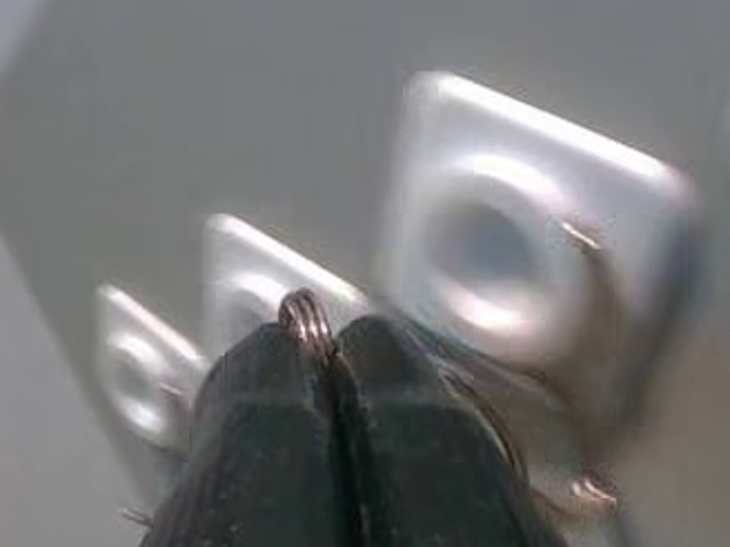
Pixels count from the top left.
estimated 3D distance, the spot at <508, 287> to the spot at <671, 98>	3 cm
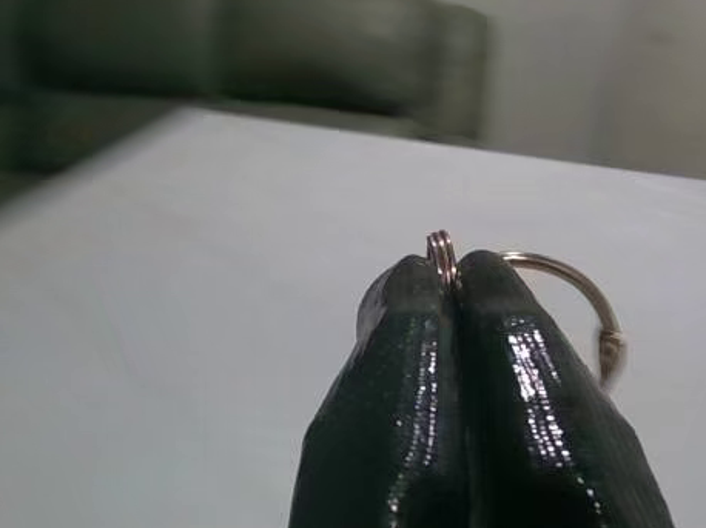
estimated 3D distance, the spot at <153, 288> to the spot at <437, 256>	32 cm
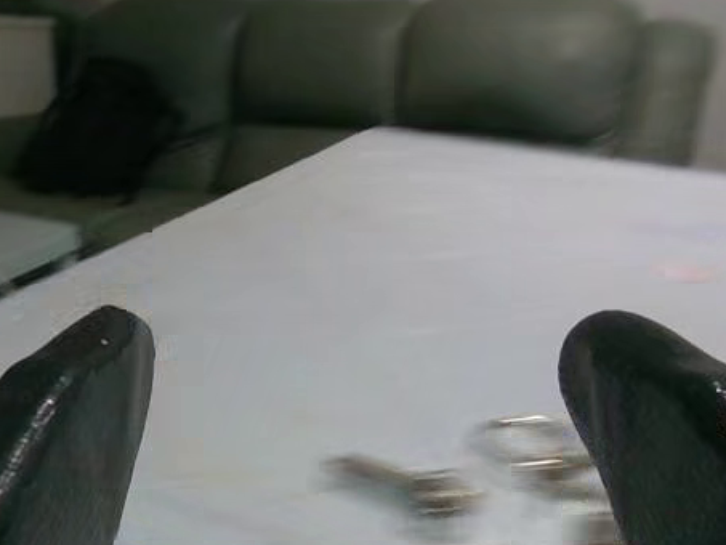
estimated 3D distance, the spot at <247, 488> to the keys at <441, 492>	7 cm
